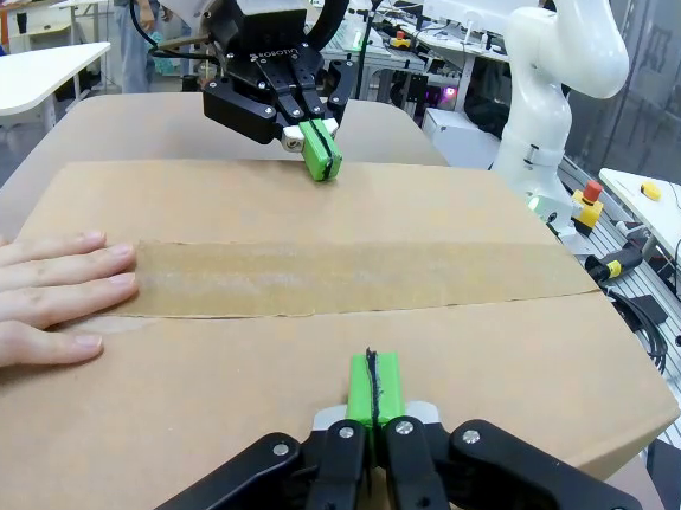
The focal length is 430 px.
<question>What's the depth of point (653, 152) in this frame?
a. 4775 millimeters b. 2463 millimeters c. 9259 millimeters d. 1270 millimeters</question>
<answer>b.</answer>
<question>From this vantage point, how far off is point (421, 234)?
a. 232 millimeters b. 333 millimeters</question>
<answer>a.</answer>
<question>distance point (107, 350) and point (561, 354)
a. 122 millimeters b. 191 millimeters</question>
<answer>b.</answer>
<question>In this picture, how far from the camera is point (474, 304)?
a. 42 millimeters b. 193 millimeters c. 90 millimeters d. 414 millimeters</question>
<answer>b.</answer>
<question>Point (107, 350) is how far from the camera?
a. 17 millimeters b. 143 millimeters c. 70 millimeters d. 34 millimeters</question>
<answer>b.</answer>
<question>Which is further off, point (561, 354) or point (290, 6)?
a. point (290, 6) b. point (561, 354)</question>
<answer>a.</answer>
